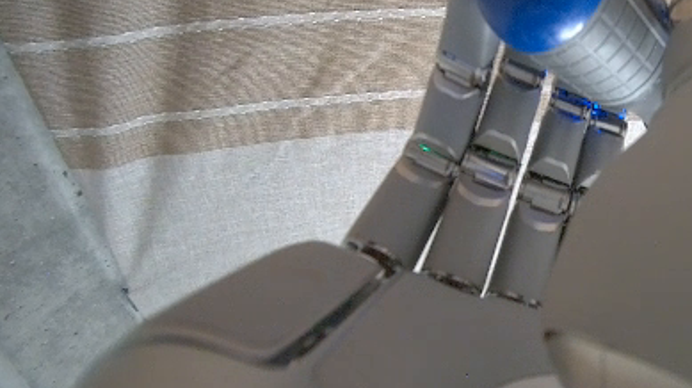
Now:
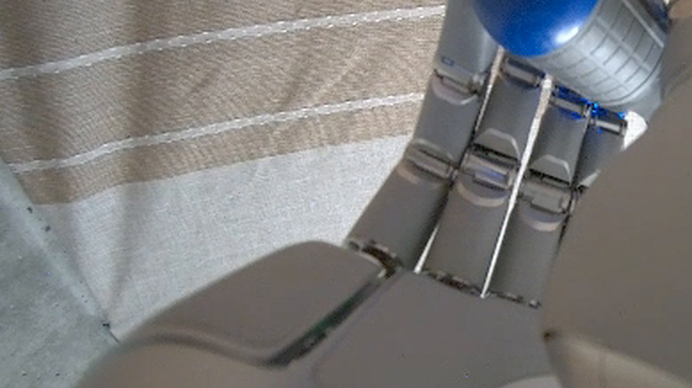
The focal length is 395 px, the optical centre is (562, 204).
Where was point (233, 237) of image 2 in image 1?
[251, 215]
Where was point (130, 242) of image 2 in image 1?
[154, 212]
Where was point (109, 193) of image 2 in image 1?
[139, 163]
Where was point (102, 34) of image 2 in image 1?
[147, 14]
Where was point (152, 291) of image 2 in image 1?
[170, 260]
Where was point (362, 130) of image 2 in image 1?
[380, 121]
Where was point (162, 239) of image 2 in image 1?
[184, 211]
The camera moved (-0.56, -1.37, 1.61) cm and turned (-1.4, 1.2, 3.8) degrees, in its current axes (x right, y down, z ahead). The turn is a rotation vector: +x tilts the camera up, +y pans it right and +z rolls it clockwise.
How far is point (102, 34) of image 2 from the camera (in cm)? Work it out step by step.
Match in image 1: (147, 14)
Lens distortion: small, but non-square pixels can throw off triangulation
Estimated depth ≈ 49.2 cm
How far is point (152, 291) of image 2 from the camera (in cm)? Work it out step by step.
Match in image 1: (170, 260)
Lens distortion: small, but non-square pixels can throw off triangulation
Estimated depth ≈ 65.3 cm
